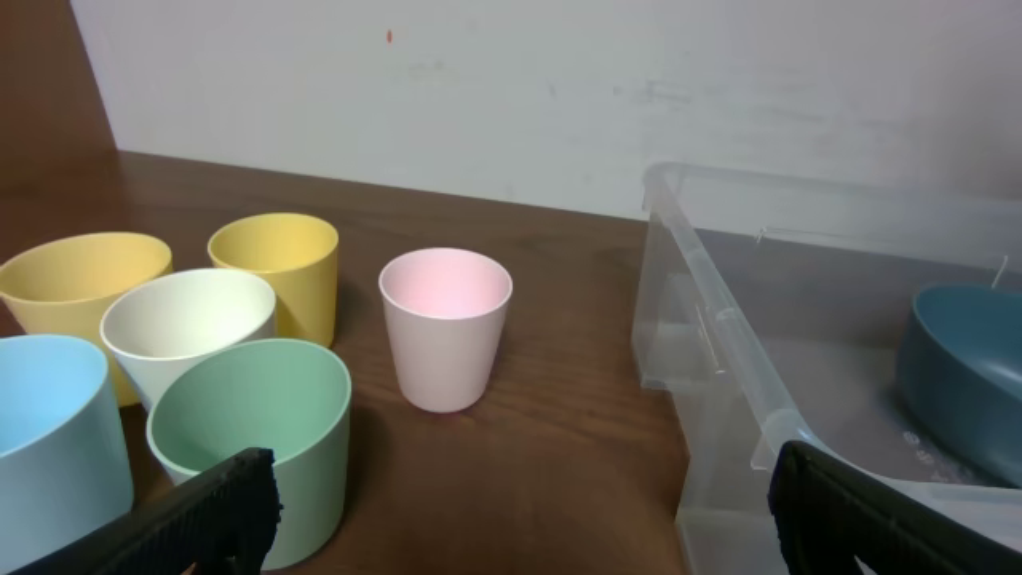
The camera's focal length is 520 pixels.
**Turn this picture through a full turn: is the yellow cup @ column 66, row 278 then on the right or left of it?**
left

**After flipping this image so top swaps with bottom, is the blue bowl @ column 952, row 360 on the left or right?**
right

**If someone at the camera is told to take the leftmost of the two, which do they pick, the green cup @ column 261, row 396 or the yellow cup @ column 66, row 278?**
the yellow cup

